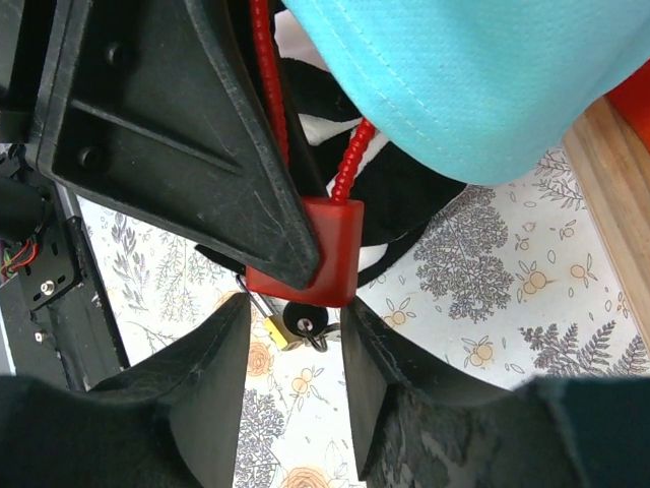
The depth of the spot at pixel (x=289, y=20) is 26.8 cm.
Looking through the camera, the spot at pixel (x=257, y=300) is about 35.6 cm away.
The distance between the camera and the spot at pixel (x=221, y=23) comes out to 11.0 cm.
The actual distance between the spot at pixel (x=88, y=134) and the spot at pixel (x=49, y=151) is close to 1.1 cm.
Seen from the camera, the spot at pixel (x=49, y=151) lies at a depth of 11.5 cm.
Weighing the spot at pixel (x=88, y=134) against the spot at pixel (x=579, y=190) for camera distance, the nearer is the spot at pixel (x=88, y=134).
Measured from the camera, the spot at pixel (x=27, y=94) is 11.6 cm away.
